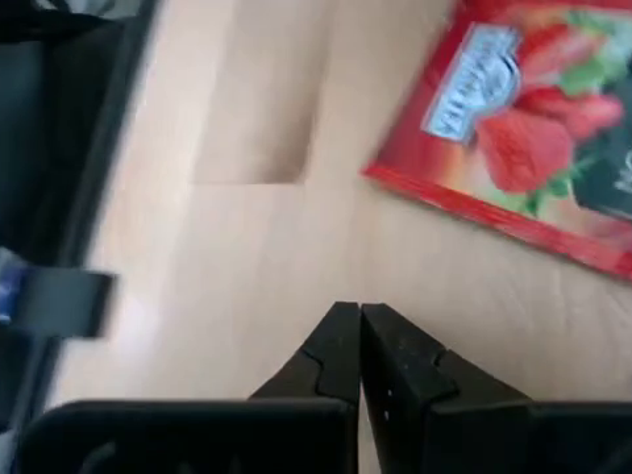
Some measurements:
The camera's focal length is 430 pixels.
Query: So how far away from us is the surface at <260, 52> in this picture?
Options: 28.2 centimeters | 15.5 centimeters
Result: 15.5 centimeters
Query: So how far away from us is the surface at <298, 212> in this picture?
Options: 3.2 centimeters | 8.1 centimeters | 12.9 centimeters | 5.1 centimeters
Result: 12.9 centimeters
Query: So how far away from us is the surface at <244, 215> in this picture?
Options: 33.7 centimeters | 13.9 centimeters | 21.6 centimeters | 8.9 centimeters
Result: 13.9 centimeters
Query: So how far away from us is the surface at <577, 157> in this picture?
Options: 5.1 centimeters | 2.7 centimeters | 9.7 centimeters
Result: 9.7 centimeters
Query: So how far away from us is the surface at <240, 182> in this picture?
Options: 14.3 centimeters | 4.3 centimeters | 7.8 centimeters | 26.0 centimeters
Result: 14.3 centimeters
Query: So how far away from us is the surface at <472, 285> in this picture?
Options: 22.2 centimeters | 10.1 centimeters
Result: 10.1 centimeters
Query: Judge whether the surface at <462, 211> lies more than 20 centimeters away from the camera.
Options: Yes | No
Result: No
